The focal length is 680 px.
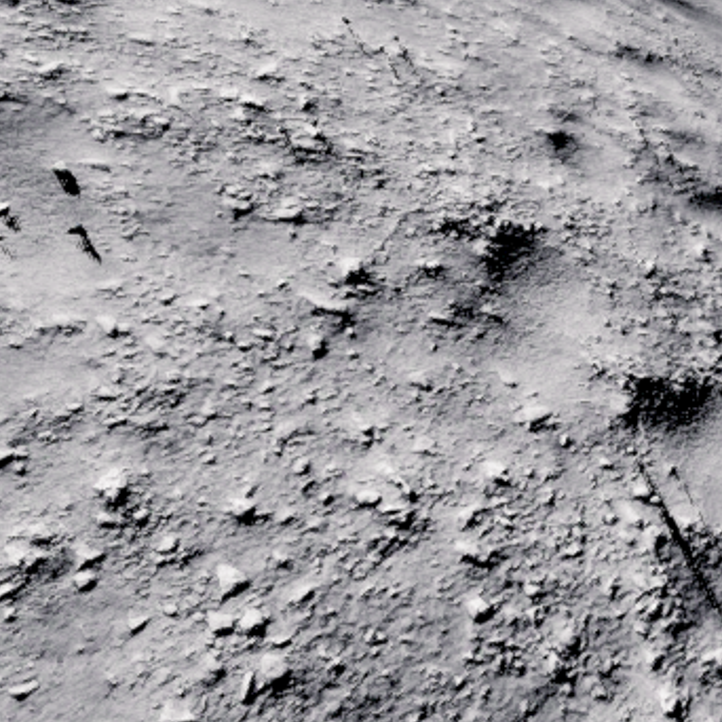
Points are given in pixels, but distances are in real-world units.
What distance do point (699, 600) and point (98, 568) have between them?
6.53 feet

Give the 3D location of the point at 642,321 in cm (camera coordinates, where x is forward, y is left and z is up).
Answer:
(326, -141, 19)

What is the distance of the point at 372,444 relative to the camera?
7.62 ft

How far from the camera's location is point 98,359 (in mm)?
2269

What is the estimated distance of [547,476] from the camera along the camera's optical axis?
2.44 metres

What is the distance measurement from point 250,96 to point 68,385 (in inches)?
72.4

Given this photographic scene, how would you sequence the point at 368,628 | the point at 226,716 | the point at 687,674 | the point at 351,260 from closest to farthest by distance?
1. the point at 226,716
2. the point at 368,628
3. the point at 687,674
4. the point at 351,260

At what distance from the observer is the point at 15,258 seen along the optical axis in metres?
2.45

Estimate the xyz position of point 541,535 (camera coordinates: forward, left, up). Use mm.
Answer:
(2249, -636, -614)

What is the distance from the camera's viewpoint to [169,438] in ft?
7.04

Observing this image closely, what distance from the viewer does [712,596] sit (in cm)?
226

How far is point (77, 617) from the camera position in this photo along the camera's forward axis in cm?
174

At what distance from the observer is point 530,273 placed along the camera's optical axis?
10.6ft

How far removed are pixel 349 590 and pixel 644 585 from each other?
1094mm

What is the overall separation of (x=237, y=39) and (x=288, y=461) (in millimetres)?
2449

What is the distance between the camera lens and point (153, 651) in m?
1.72

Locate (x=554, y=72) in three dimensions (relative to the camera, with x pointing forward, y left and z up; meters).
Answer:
(4.98, -1.39, 1.98)

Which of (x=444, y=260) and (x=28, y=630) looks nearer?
(x=28, y=630)

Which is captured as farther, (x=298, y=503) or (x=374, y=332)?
(x=374, y=332)

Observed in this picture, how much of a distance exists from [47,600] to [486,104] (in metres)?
3.61

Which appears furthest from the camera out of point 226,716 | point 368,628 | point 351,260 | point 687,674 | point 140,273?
point 351,260

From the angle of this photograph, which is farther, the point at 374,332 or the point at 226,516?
the point at 374,332

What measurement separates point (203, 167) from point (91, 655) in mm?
1990
